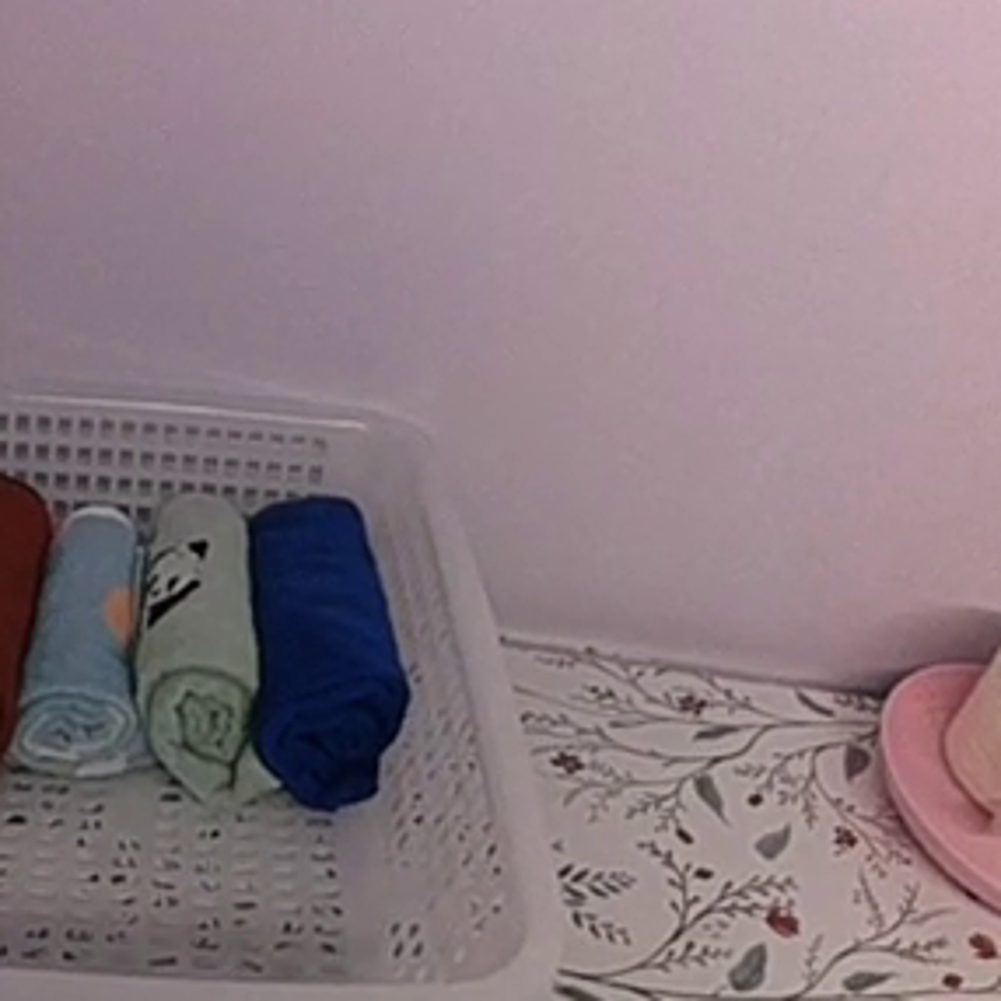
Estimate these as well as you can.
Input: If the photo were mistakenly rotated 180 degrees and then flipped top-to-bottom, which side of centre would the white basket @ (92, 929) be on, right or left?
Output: right
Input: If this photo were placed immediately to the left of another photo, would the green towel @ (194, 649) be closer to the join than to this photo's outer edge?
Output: no
